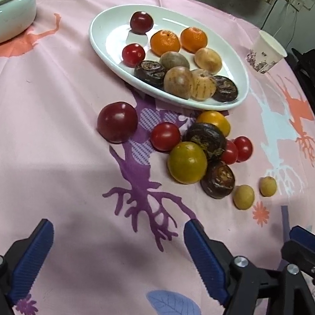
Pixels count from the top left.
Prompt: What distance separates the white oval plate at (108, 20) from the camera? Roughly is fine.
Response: 26cm

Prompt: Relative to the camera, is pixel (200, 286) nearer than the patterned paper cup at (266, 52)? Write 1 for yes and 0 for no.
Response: 1

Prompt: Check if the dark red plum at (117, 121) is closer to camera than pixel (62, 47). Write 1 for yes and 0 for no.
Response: 1

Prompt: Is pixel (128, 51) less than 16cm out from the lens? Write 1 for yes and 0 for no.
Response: 0

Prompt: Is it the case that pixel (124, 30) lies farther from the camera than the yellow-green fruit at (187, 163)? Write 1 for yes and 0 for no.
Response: 1

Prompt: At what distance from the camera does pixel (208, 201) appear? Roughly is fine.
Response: 21cm

